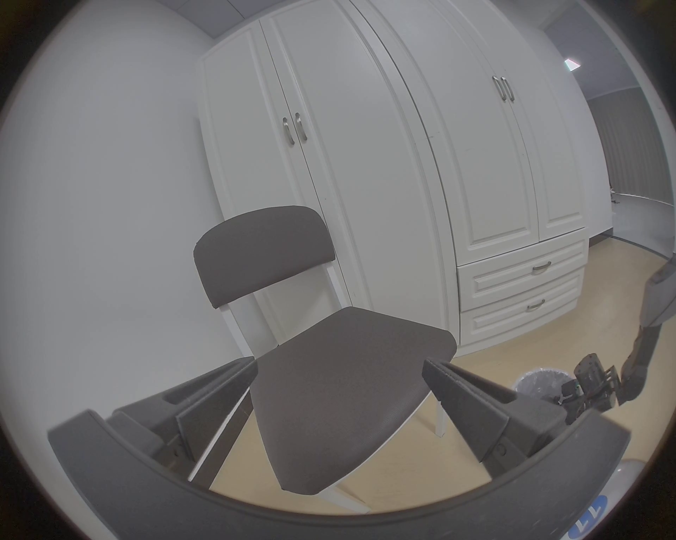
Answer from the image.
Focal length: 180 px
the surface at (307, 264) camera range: 53.2 centimeters.
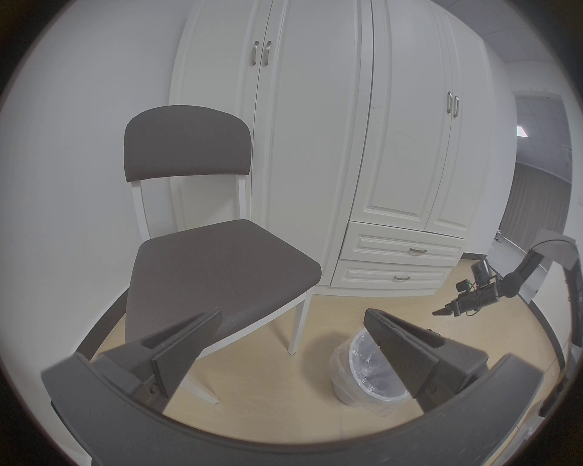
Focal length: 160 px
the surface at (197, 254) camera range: 32.7 centimeters.
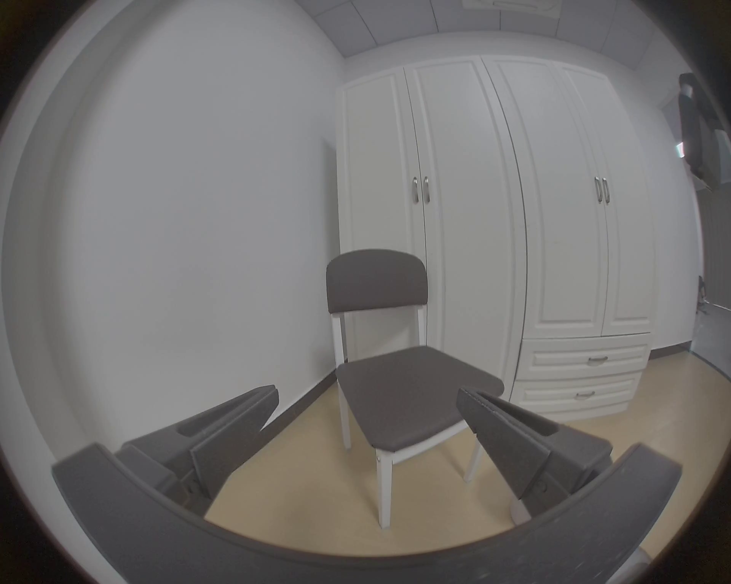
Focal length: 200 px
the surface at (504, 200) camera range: 61.3 centimeters.
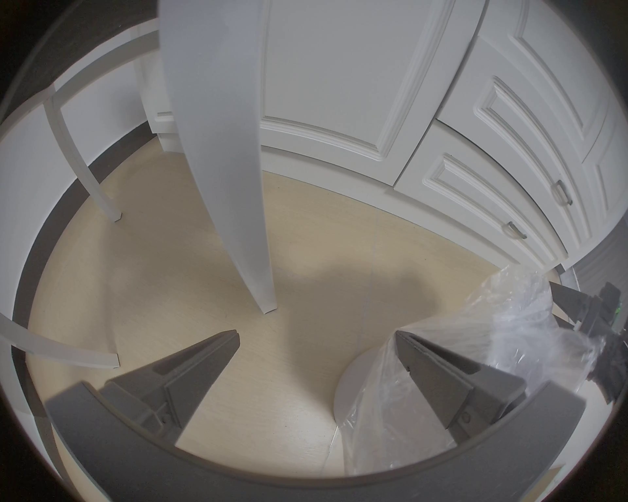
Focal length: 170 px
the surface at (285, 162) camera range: 41.1 centimeters.
